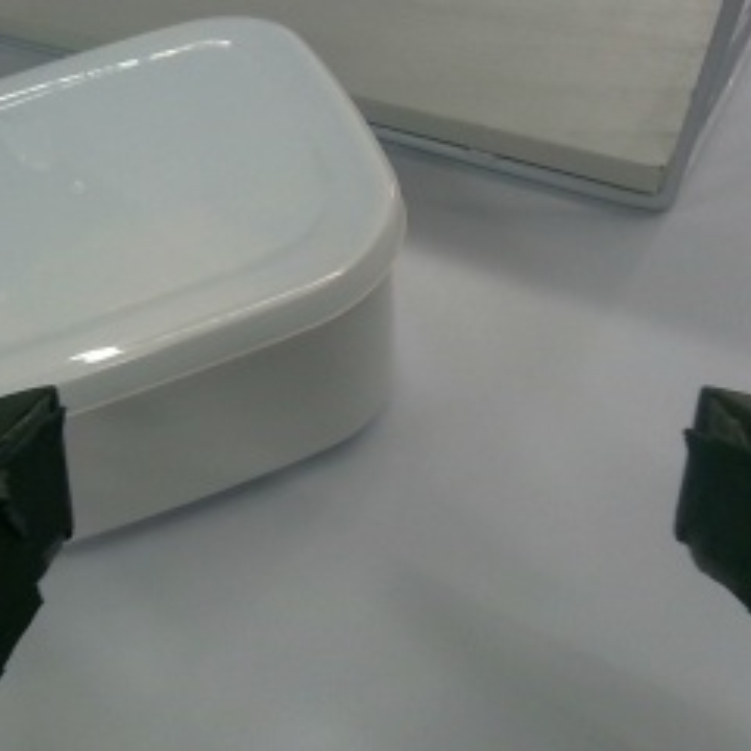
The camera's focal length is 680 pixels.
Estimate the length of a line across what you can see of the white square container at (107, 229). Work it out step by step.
Real span ≈ 12.0 cm
Edges: (18, 75), (162, 508)
Span in the image = √((162 − 18)² + (508 − 75)²) = 456 px
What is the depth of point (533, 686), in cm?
13.7
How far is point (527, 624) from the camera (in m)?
0.144
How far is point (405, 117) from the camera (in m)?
0.232
